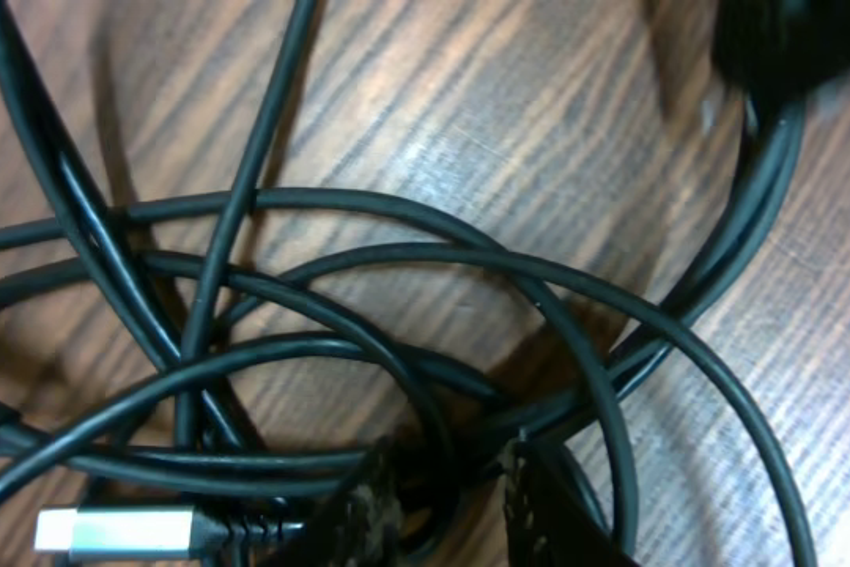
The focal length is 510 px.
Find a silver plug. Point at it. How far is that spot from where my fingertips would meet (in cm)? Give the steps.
Where the fingertips would meet: pixel (454, 465), depth ≈ 9.5 cm
Silver plug: pixel (103, 533), depth ≈ 9.7 cm
Ahead = object depth - fingertip depth = 9.7 - 9.5 = 0.2 cm
Right of the fingertips ≈ -6.8 cm
Down from the fingertips ≈ 1.4 cm
Straight-line distance = √(ahead² + right² + down²) = √(0.2² + (-6.8)² + 1.4²) = 6.9 cm
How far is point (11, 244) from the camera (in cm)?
10.7
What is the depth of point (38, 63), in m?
0.108
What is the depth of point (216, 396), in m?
0.104
